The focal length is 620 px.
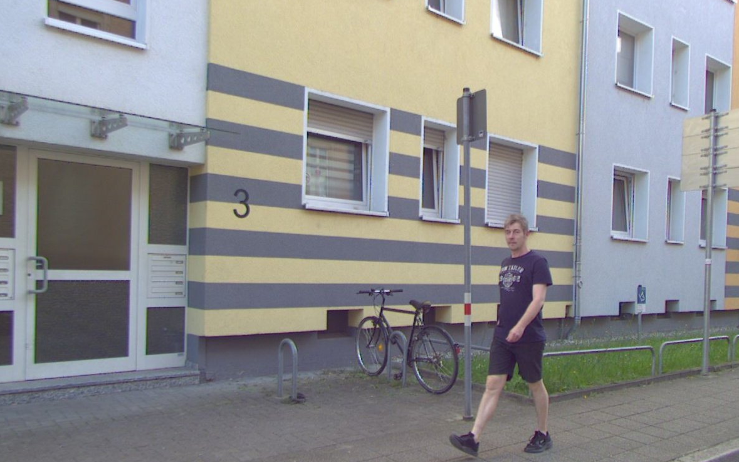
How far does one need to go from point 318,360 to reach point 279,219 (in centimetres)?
177

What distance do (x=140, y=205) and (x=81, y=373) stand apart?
5.65ft

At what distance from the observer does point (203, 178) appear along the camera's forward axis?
265 inches

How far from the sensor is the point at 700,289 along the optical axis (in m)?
13.3

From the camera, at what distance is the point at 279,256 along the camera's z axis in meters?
7.18

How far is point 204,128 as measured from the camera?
233 inches

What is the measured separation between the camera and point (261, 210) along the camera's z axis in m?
7.03

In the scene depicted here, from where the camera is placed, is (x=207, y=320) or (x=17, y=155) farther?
(x=207, y=320)

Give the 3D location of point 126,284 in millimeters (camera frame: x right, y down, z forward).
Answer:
(-2499, 540, 6540)

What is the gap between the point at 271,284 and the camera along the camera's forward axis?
7.07 meters

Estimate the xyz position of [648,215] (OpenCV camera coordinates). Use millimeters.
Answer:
(5575, -293, 12195)

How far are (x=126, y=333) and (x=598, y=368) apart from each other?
17.9 ft

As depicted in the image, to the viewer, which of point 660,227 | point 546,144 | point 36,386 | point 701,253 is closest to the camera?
point 36,386

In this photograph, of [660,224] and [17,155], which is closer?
[17,155]

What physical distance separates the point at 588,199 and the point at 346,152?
4.98m

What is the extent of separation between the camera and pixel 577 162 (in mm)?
10817

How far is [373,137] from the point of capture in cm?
836

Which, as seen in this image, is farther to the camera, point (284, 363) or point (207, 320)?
point (284, 363)

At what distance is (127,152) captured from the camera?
6.33 meters

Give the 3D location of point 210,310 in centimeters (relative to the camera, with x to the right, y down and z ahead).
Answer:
(-167, 81, 663)

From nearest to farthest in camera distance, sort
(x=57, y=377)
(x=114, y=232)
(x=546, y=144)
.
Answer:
(x=57, y=377) → (x=114, y=232) → (x=546, y=144)

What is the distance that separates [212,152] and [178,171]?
1.75 ft

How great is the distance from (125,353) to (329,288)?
235 centimetres
